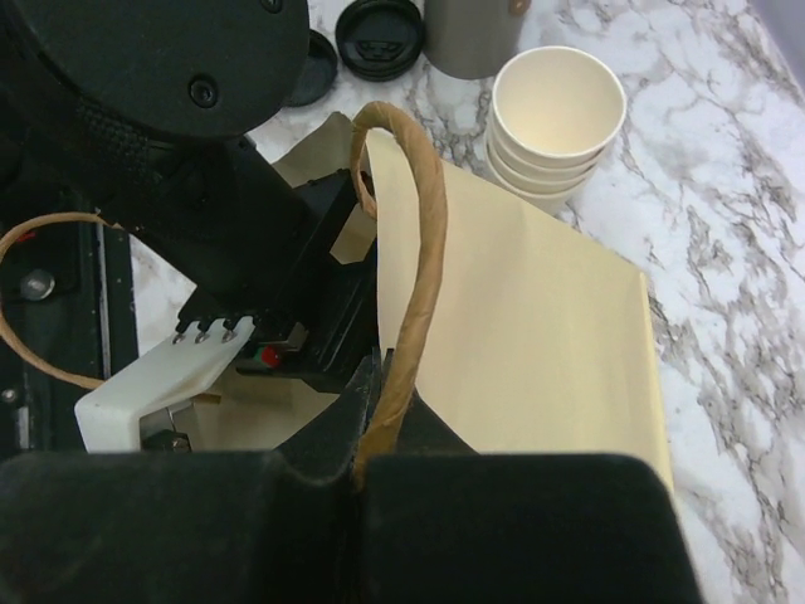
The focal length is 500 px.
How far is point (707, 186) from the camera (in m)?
0.487
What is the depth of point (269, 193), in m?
0.185
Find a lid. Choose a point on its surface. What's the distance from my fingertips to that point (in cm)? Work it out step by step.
Where the fingertips would meet: pixel (385, 370), depth ≈ 14.9 cm
Lid: pixel (379, 32), depth ≈ 52.1 cm
Forward = object depth - fingertip depth = 52.1 - 14.9 = 37.2 cm
Right of the fingertips ≈ -2.2 cm
Down from the fingertips ≈ -30.9 cm
Distance = √(forward² + right² + down²) = √(37.2² + (-2.2)² + (-30.9)²) = 48.4 cm
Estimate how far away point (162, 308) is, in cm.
45.5
